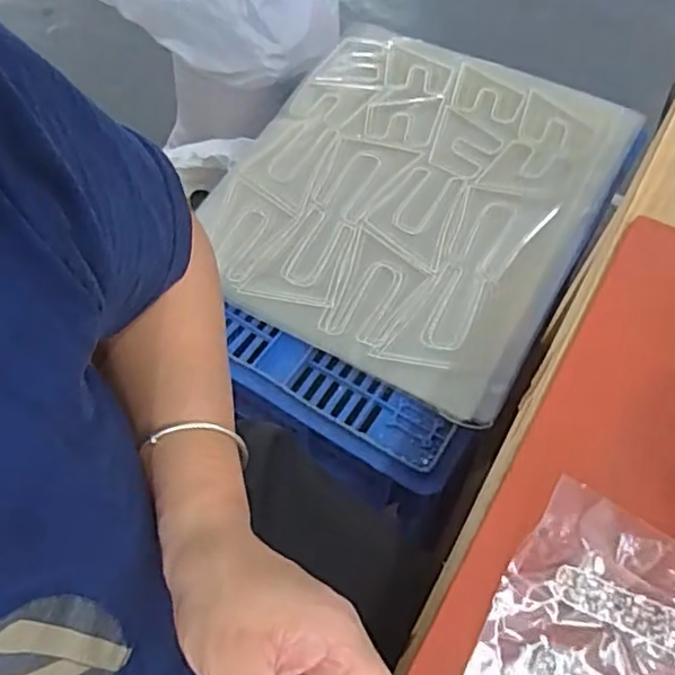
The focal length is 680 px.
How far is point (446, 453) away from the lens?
0.776 m

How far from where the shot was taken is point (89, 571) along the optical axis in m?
0.265

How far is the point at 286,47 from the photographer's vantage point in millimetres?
1166

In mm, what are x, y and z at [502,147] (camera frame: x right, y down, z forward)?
(232, -271, 981)

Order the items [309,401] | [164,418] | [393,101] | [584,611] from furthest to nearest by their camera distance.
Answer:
[393,101]
[309,401]
[584,611]
[164,418]

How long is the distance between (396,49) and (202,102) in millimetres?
422

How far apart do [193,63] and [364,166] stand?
472 millimetres

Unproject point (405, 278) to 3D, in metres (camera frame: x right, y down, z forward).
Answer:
(0.084, -0.076, 0.867)

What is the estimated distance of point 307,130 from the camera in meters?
1.006

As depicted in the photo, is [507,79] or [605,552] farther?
[507,79]

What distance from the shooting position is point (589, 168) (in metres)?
0.948

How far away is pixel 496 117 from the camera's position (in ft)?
3.332

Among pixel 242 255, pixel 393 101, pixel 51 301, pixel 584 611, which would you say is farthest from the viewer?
pixel 393 101

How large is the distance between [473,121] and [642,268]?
539mm

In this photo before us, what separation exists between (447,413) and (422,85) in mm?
539

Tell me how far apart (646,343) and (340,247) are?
0.464 m

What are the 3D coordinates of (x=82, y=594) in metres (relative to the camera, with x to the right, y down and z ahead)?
(-0.101, 0.102, 0.265)

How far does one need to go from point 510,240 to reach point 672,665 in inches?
22.85

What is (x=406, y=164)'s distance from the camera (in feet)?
3.174

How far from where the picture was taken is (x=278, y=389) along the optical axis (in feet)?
2.653

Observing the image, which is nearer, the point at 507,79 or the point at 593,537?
the point at 593,537

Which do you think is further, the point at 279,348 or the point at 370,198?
the point at 370,198

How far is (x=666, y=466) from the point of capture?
457mm
